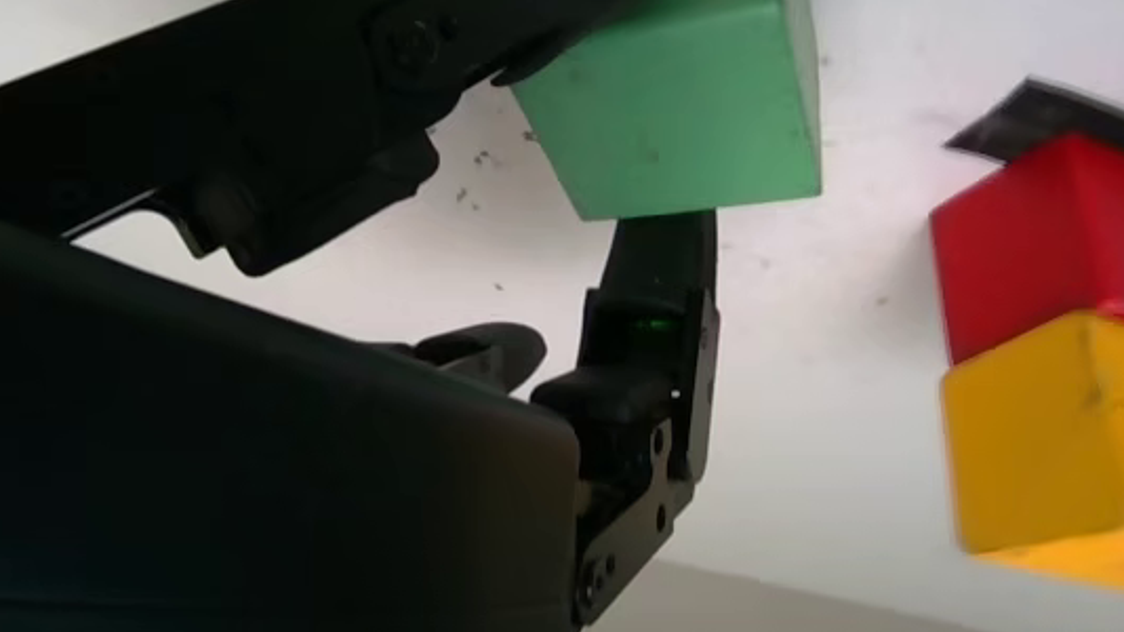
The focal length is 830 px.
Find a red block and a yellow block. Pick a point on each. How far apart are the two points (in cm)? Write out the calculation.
Red block: pixel (1059, 234), depth ~ 19.5 cm
Yellow block: pixel (1053, 416), depth ~ 17.8 cm
Offset across the image ~ 4.1 cm
Depth offset = 19.5 - 17.8 = 1.7 cm
Total distance = sqrt(offset across the image**2 + depth offset**2) = sqrt(4.1**2 + 1.7**2) = 4.4 cm
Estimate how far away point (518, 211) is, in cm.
27.1
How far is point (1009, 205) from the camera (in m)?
0.21
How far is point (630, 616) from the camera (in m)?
0.74
